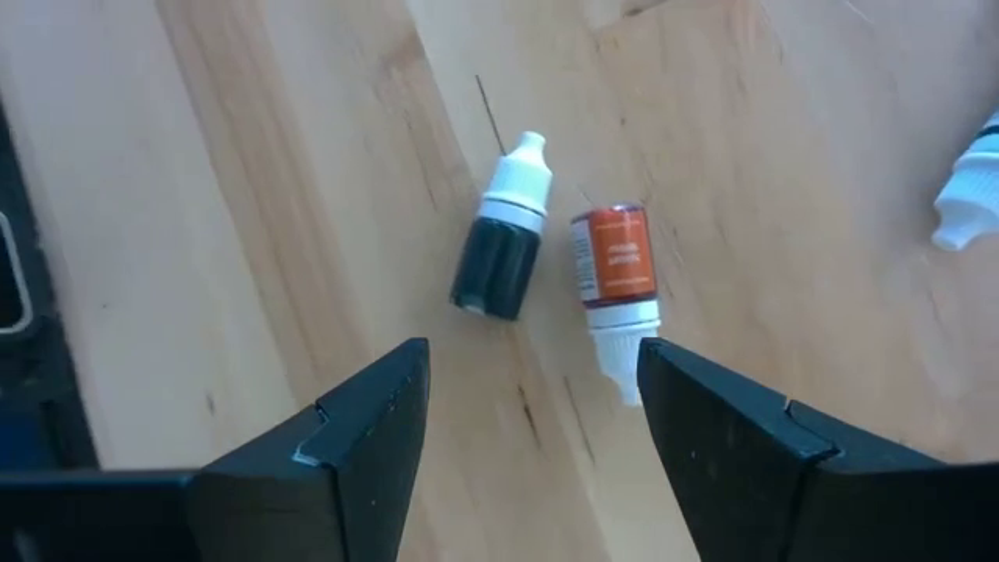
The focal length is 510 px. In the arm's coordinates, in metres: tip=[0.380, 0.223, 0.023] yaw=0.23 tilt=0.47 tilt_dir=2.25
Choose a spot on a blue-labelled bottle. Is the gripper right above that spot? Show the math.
Blue-labelled bottle: at (504, 234)
Going straight down, the gripper lands at: (560, 355)
Offset right in the picture ≈ -0.011 m
Offset up in the picture ≈ 0.030 m
Picture right, in the arm's axes = (cos(yaw), sin(yaw)) = (cos(0.23), sin(0.23)) = (0.974, 0.228)
Picture up, in the arm's axes = (-sin(yaw), cos(yaw)) = (-0.228, 0.974)
Move = offset right × picture right + offset up × picture up = -0.011 × (0.974, 0.228) + 0.030 × (-0.228, 0.974) = (-0.018, 0.027) m
Target = tip + move = (0.380, 0.223) + (-0.018, 0.027) = (0.362, 0.250) m
Length of the move = √((-0.018)² + 0.027²) = 0.032 m
Lined up (within 0.02 m)? 0.032 ≥ 0.02, so no
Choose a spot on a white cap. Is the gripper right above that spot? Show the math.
White cap: at (965, 203)
Going straight down, the gripper lands at: (560, 355)
Offset right in the picture ≈ 0.091 m
Offset up in the picture ≈ 0.035 m
Picture right, in the arm's axes = (cos(yaw), sin(yaw)) = (cos(0.23), sin(0.23)) = (0.974, 0.228)
Picture up, in the arm's axes = (-sin(yaw), cos(yaw)) = (-0.228, 0.974)
Move = offset right × picture right + offset up × picture up = 0.091 × (0.974, 0.228) + 0.035 × (-0.228, 0.974) = (0.081, 0.055) m
Target = tip + move = (0.380, 0.223) + (0.081, 0.055) = (0.461, 0.278) m
Length of the move = √(0.081² + 0.055²) = 0.098 m
Lined up (within 0.02 m)? 0.098 ≥ 0.02, so no
